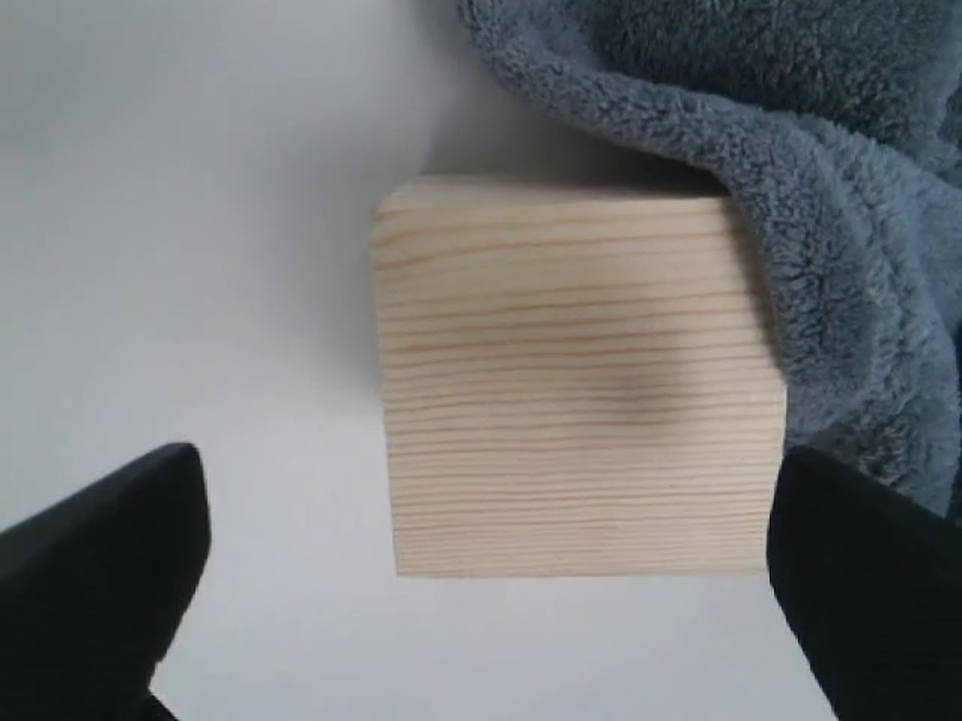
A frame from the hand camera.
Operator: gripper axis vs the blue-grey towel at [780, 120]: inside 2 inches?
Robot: no
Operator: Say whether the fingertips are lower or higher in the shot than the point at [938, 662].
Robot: higher
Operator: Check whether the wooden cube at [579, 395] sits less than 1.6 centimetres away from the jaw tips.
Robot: no
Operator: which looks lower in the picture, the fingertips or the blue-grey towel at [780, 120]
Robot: the fingertips
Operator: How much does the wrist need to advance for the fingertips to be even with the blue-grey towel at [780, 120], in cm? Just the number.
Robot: 4
